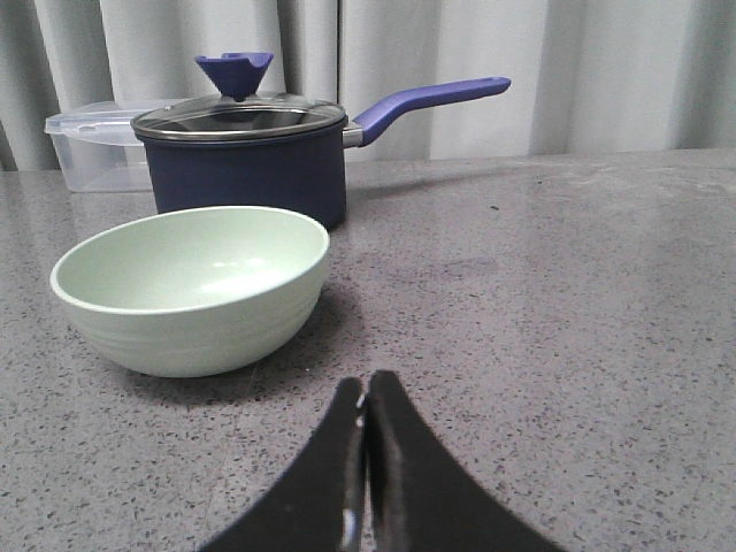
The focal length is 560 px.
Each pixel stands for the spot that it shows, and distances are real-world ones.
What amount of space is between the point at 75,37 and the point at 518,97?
516mm

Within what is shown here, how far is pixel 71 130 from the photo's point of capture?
559mm

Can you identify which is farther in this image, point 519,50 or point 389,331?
point 519,50

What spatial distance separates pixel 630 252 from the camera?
40.5cm

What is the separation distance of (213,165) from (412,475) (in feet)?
1.179

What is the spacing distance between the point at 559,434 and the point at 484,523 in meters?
0.189

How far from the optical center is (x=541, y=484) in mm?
212

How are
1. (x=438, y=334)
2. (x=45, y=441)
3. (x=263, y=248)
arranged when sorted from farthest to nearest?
(x=263, y=248) > (x=438, y=334) > (x=45, y=441)

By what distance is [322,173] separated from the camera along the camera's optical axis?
43.9 centimetres

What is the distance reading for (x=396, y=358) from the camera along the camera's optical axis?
11.51 inches

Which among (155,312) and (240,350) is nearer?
(155,312)

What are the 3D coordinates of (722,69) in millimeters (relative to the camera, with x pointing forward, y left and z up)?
(664, -417, 225)

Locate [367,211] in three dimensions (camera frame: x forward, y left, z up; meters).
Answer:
(0.513, -0.003, 0.047)

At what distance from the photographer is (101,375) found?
28.9 centimetres

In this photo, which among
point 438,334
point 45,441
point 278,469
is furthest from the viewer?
point 438,334

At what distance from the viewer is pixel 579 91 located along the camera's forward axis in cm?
67.2

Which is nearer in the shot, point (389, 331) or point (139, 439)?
point (139, 439)

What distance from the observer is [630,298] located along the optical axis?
34.2 cm

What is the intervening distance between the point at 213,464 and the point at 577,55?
0.612 meters

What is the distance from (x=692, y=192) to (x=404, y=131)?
1.022 ft

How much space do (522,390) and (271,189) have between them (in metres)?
0.237

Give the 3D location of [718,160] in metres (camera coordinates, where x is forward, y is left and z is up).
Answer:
(0.631, -0.391, 0.113)

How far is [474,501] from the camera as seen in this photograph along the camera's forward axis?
7.0cm
